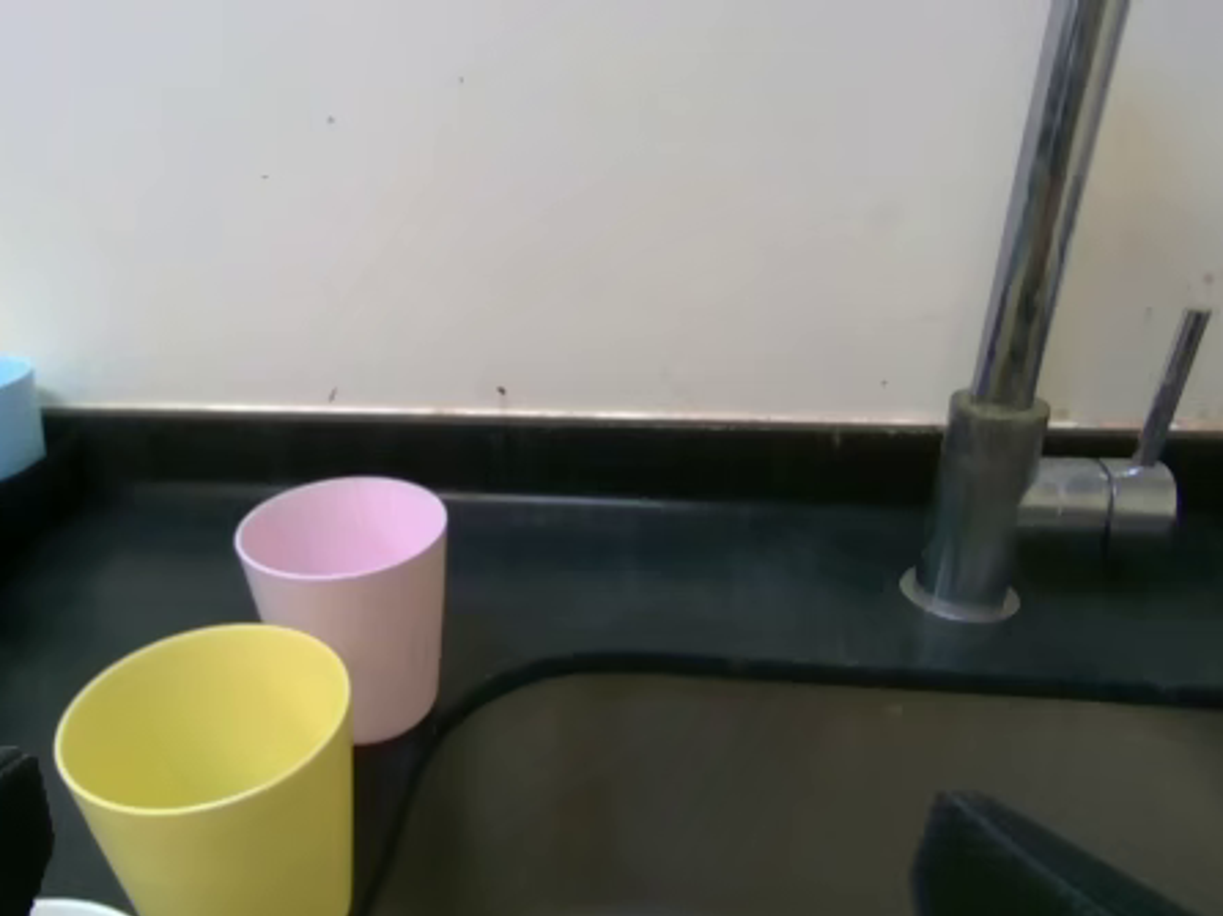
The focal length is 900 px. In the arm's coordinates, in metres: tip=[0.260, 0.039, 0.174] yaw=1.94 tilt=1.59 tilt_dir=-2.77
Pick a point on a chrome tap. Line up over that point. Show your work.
Chrome tap: at (1035, 275)
Going straight down, the gripper lands: below the picture
Gap right in the picture ≈ 0.210 m
Gap up in the picture ≈ 0.281 m
Picture right, in the arm's axes = (cos(yaw), sin(yaw)) = (cos(1.94), sin(1.94)) = (-0.361, 0.933)
Picture up, in the arm's axes = (-sin(yaw), cos(yaw)) = (-0.933, -0.361)
Move = gap right × picture right + gap up × picture up = 0.210 × (-0.361, 0.933) + 0.281 × (-0.933, -0.361) = (-0.338, 0.094) m
New position = tip + move = (0.260, 0.039) + (-0.338, 0.094) = (-0.078, 0.133) m
Length of the move = √((-0.338)² + 0.094²) = 0.351 m
Already lined up (within 0.02 m)? 0.351 ≥ 0.02, so no
